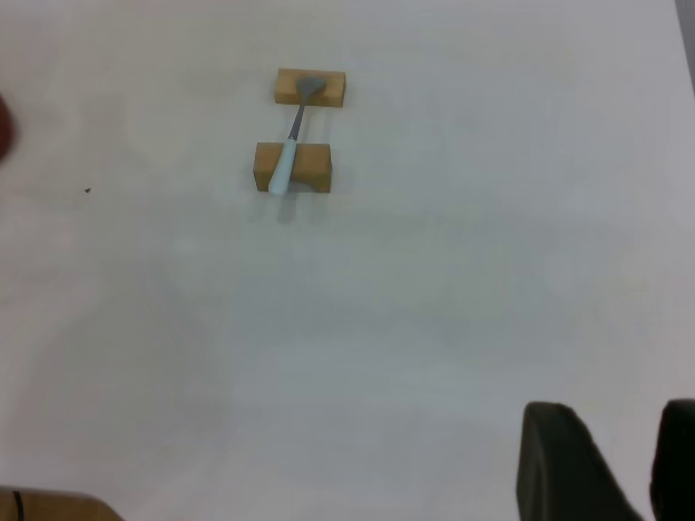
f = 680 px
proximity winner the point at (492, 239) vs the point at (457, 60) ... the point at (492, 239)
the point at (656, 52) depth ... 25.1 inches
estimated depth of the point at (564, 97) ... 24.0 inches
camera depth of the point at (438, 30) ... 25.7 inches
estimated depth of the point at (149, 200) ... 22.0 inches
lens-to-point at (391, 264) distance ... 20.8 inches
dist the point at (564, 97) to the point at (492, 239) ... 6.6 inches
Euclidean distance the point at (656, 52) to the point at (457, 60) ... 7.3 inches
